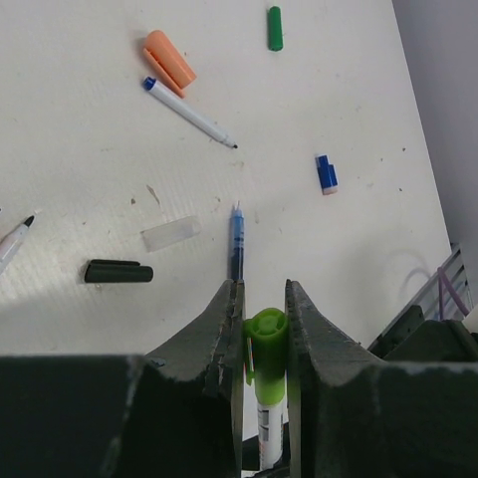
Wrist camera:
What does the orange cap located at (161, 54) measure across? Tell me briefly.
2.1 cm
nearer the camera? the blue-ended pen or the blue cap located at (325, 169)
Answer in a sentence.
The blue-ended pen is the nearer one.
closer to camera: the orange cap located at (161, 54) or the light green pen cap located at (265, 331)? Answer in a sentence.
The light green pen cap is nearer.
